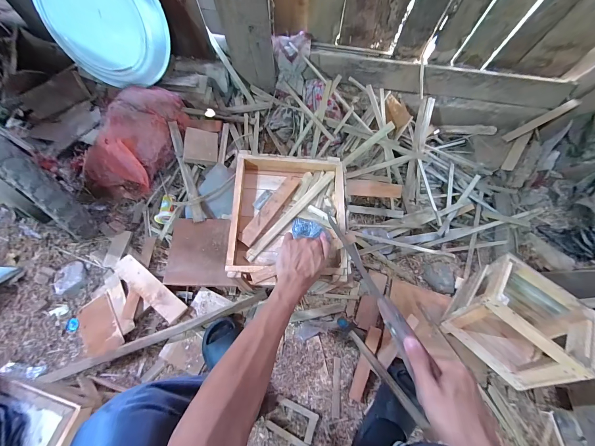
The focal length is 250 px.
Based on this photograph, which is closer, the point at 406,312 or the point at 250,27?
the point at 406,312

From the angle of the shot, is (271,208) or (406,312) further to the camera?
(406,312)

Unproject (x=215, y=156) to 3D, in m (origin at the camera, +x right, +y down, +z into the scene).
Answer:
(-0.280, -0.225, 0.858)

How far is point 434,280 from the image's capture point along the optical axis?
0.754 metres

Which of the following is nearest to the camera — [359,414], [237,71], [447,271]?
[359,414]

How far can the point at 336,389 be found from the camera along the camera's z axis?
2.114ft

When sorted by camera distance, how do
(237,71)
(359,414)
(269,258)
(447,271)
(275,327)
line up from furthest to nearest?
(237,71) → (447,271) → (359,414) → (269,258) → (275,327)

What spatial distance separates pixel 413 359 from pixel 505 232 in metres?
0.767

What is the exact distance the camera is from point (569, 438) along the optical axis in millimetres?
597

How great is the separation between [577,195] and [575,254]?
19.9cm

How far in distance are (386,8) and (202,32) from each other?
2.010 ft

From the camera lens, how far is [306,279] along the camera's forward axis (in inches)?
16.53

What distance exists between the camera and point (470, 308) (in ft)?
1.877

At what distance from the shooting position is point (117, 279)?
2.404 ft

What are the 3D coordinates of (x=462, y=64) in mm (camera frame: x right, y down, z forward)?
(614, -588, 938)

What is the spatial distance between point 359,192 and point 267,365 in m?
0.640

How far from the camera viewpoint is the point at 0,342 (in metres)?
0.710

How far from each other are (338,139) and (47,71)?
1169mm

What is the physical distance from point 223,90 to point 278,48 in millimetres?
289

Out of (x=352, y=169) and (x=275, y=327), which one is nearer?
(x=275, y=327)

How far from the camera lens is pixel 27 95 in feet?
2.860

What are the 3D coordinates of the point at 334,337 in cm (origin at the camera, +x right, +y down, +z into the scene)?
(10.3, 31.6, 69.9)

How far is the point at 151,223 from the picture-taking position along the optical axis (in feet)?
2.739
